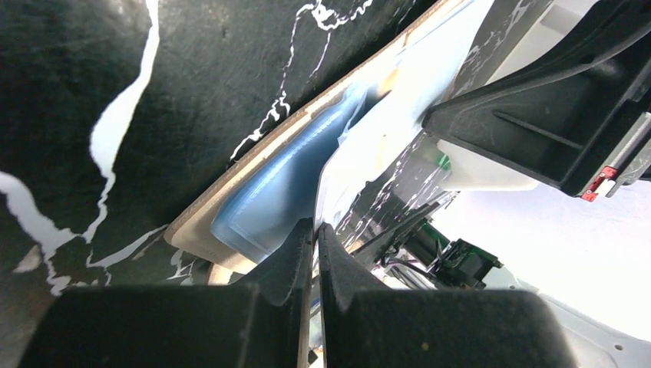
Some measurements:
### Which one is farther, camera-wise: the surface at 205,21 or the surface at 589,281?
The surface at 589,281.

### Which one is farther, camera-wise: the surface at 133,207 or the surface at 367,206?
The surface at 367,206.

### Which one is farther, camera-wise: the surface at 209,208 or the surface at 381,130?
The surface at 381,130.

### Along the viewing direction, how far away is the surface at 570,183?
6.9 inches.

